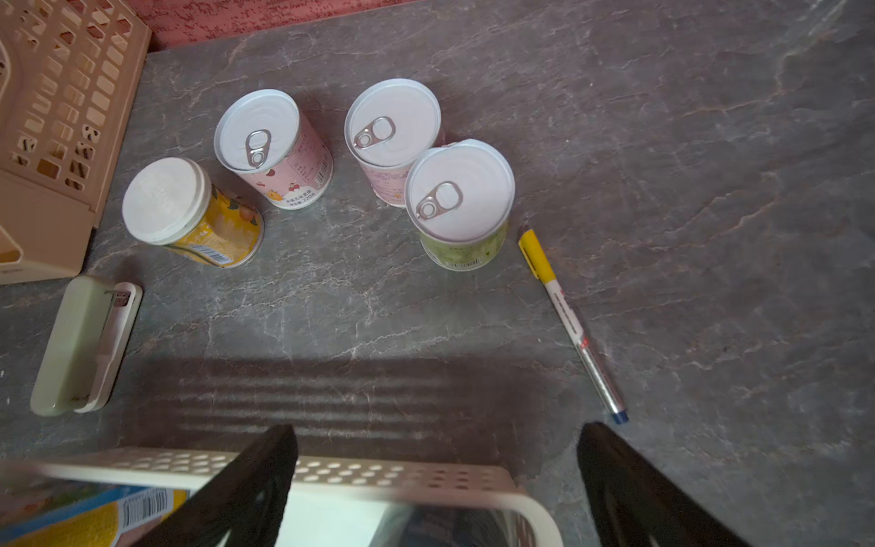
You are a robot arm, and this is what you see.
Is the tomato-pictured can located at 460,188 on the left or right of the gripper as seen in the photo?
Right.
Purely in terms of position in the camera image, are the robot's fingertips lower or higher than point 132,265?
Lower.
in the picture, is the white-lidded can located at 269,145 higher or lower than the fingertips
Higher.
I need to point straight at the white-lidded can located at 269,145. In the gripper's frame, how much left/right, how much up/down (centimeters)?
13.4 centimeters left; 6.0 centimeters up.
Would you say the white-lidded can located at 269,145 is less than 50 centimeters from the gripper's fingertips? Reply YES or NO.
YES.
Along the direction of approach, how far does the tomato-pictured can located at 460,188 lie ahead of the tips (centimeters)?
14.8 centimeters.
